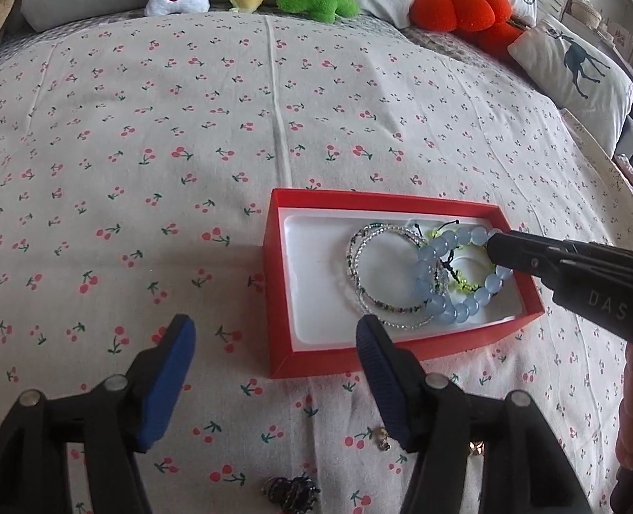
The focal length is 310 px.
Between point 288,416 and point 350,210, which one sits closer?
point 288,416

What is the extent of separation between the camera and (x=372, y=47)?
35.5cm

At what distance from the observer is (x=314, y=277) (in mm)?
167

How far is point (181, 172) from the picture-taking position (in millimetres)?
219

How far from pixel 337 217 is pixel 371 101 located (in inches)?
8.15

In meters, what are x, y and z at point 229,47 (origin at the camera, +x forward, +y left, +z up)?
(0.297, 0.094, 0.245)

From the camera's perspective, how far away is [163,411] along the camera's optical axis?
72mm

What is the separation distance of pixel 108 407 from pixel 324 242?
14.1 centimetres

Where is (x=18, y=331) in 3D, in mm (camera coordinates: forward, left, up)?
(127, 187, -52)

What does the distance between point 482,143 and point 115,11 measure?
2.297ft

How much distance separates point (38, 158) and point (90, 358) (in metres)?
0.211

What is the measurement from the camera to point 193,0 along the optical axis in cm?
35.9

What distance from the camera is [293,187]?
0.238m

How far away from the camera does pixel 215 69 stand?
28.5 cm

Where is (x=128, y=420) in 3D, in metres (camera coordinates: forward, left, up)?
(0.060, 0.045, -0.042)

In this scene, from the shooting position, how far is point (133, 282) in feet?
0.553

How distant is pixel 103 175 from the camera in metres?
0.202

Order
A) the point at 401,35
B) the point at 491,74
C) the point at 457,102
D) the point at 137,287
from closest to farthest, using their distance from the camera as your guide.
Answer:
the point at 137,287 → the point at 457,102 → the point at 491,74 → the point at 401,35

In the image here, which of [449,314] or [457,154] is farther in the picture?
[457,154]

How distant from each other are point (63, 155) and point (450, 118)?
1.484 feet

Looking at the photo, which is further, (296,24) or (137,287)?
(296,24)

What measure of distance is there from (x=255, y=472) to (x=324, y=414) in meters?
0.050

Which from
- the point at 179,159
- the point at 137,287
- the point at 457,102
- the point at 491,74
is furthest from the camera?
the point at 491,74
